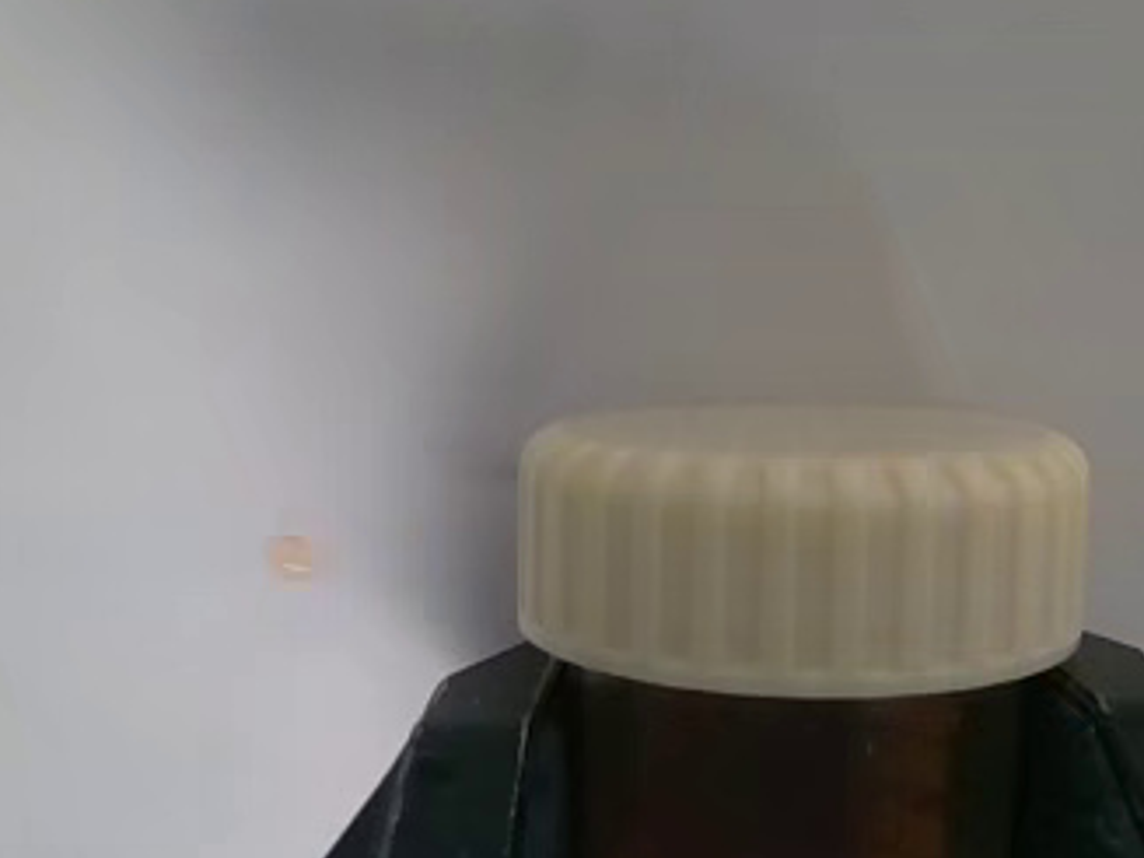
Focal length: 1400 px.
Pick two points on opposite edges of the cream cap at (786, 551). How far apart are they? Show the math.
Real span ≈ 3.2 cm
Opposite edges: (523, 551), (1082, 551)
Span in the image = 1082 - 523 = 559 px
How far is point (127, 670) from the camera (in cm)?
10.6
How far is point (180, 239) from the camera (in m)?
0.10
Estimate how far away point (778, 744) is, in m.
0.07
